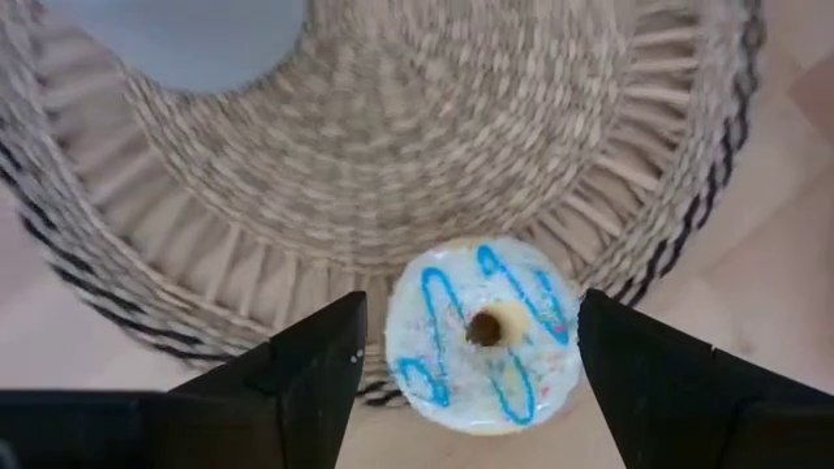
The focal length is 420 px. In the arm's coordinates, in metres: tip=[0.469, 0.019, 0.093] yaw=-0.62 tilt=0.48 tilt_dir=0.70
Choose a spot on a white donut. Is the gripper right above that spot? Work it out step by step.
White donut: at (485, 334)
Going straight down, the gripper lands at: (427, 304)
Gap right in the image ≈ 0.025 m
Gap up in the image ≈ -0.012 m
Image right, in the arm's axes = (cos(yaw), sin(yaw)) = (cos(-0.62), sin(-0.62)) = (0.814, -0.581)
Image up, in the arm's axes = (-sin(yaw), cos(yaw)) = (0.581, 0.814)
Move = gap right * image right + gap up * image up = 0.025 * (0.814, -0.581) + (-0.012) * (0.581, 0.814) = (0.013, -0.024) m
Target = tip + move = (0.469, 0.019) + (0.013, -0.024) = (0.482, -0.005) m
Length of the move = sqrt(0.013^2 + (-0.024)^2) = 0.027 m
Lined up (within 0.02 m)? 0.027 >= 0.02, so no
